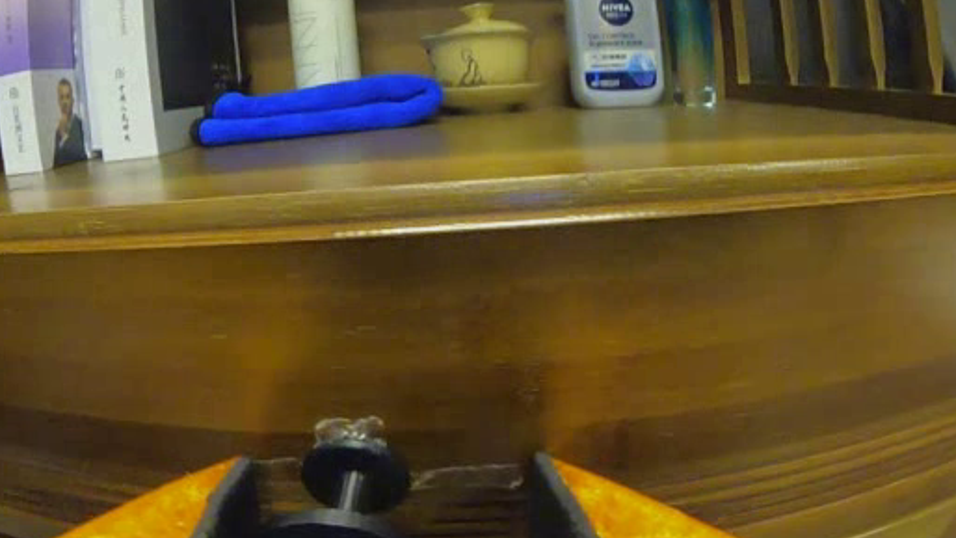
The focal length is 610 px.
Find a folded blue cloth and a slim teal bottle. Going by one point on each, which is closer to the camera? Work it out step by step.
Folded blue cloth: at (317, 108), depth: about 32.9 cm
Slim teal bottle: at (685, 10), depth: about 36.3 cm
Depths: 32.9 < 36.3
Closer to the camera: folded blue cloth
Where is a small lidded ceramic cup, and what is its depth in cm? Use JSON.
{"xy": [478, 51], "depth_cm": 37.3}
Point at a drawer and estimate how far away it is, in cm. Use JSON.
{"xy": [689, 354], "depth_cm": 13.2}
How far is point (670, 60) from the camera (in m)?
0.384
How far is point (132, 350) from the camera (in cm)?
14.4
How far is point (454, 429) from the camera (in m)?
0.141
